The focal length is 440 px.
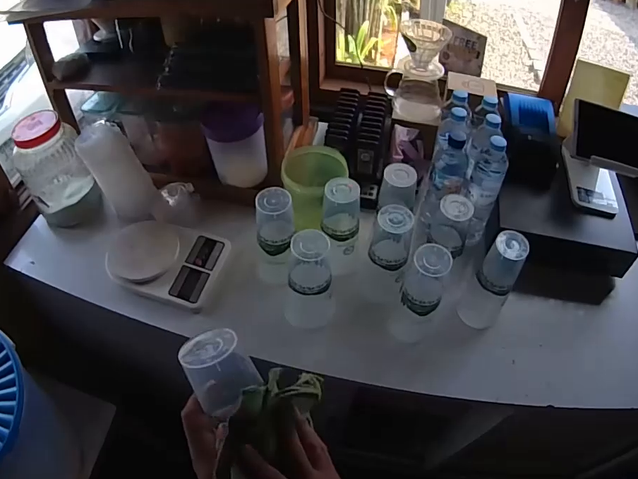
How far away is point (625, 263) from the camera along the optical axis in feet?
2.437

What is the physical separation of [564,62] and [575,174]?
0.347 m

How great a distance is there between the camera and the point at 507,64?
3.696m

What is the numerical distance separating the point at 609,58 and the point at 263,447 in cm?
556.0

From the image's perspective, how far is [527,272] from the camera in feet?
2.529

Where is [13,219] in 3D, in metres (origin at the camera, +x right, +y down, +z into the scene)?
(-0.718, -0.023, 0.848)

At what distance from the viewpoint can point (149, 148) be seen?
0.936m

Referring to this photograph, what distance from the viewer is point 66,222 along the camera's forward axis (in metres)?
0.874

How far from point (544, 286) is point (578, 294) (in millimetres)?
87

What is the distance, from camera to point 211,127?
0.779 meters

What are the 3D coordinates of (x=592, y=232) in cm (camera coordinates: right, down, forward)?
(55.2, 0.9, 74.7)

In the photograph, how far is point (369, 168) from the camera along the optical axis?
3.060ft

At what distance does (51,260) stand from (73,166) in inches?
8.34

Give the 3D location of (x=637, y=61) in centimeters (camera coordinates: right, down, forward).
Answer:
(414.3, -195.2, 403.1)

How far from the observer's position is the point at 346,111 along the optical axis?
96.6 centimetres

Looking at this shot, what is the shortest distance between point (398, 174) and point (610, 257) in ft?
1.590

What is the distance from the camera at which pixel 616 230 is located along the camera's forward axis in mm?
756
